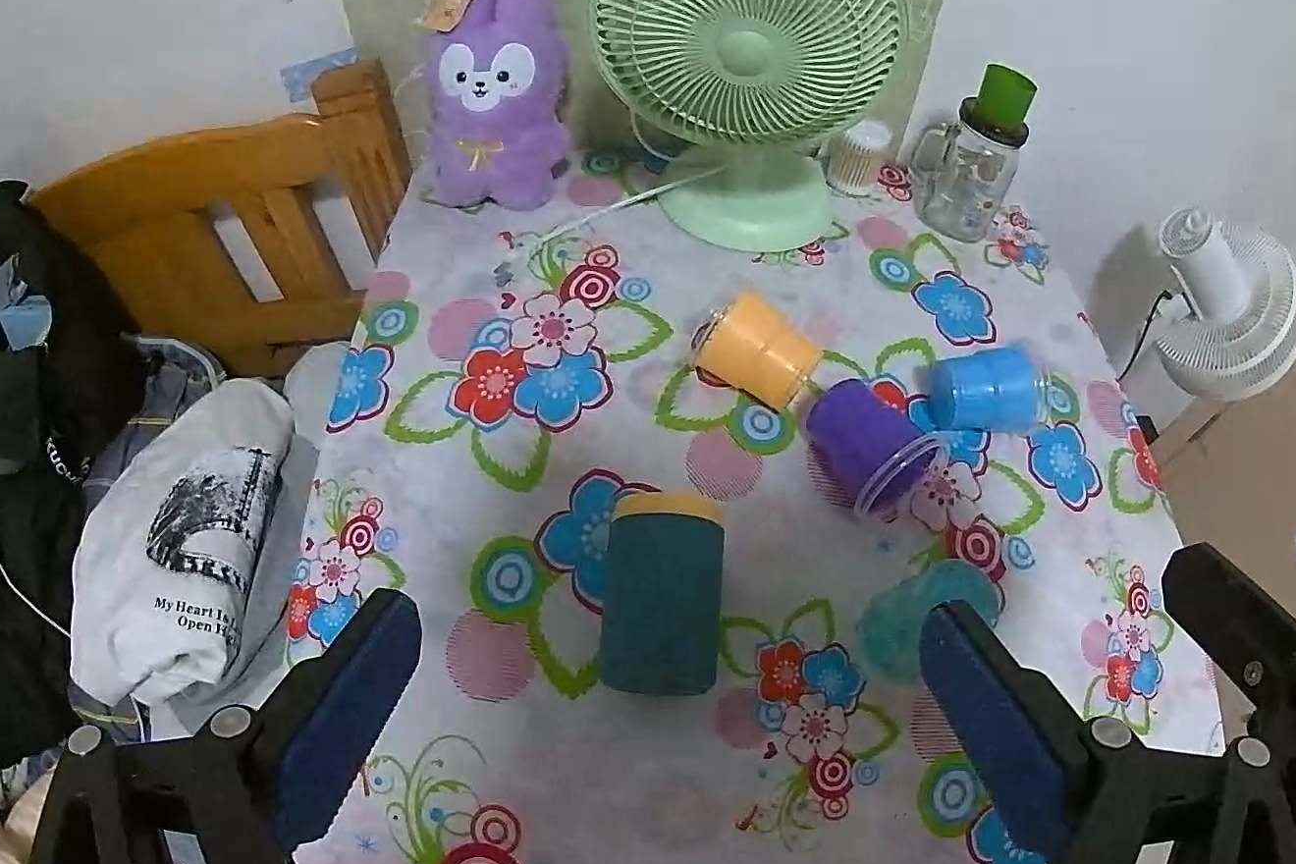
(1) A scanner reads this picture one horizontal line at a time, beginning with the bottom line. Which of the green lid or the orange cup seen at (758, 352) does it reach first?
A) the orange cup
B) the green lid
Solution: A
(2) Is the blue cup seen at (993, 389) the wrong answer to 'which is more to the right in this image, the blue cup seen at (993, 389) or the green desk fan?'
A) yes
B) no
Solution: B
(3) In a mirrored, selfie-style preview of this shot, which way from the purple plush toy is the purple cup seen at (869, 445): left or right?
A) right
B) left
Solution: B
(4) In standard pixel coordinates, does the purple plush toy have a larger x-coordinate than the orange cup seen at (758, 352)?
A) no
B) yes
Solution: A
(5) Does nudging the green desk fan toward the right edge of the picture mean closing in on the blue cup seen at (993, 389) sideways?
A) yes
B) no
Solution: A
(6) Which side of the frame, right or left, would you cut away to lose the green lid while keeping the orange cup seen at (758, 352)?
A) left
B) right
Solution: B
